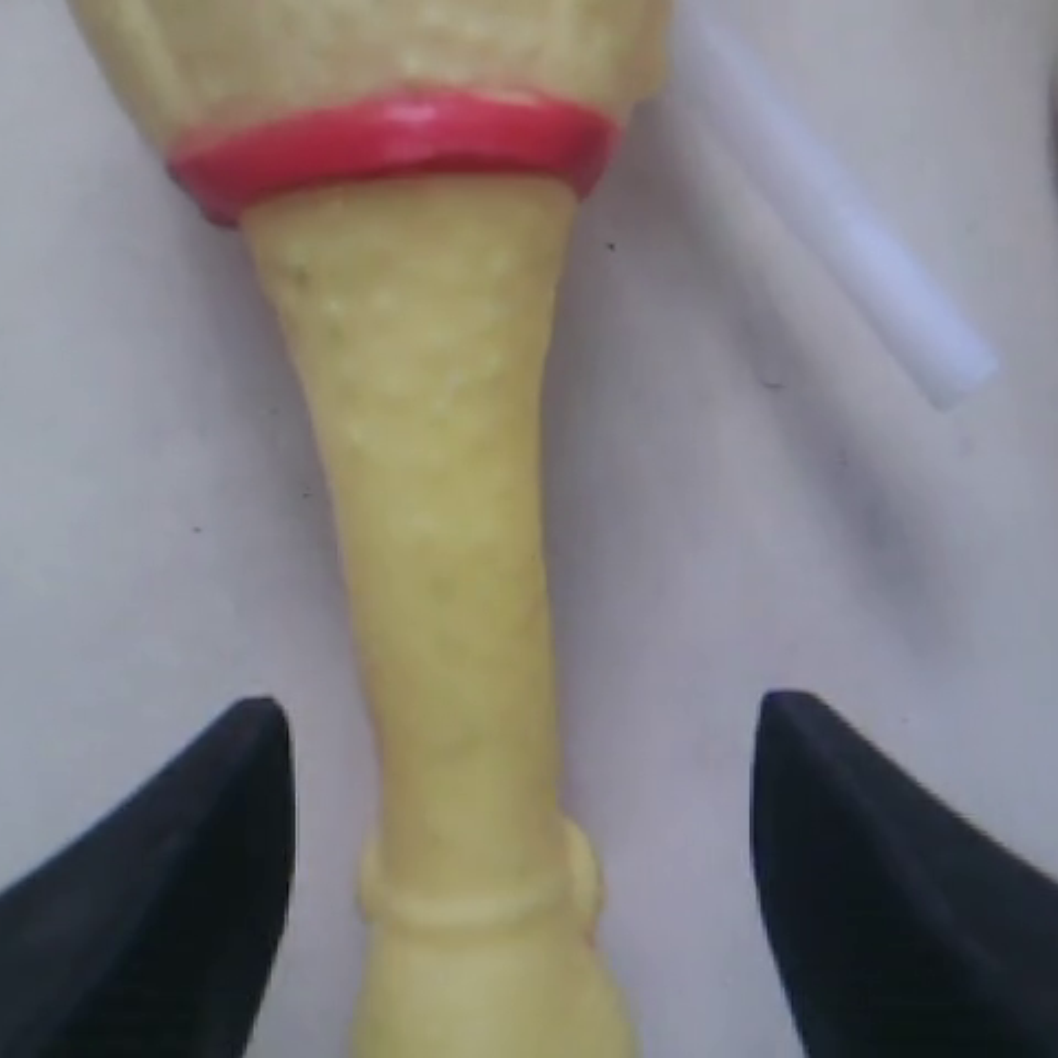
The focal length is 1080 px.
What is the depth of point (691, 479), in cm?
18.6
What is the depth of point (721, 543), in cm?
18.6
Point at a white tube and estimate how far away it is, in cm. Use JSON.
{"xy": [721, 82], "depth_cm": 19.3}
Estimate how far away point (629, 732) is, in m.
0.179
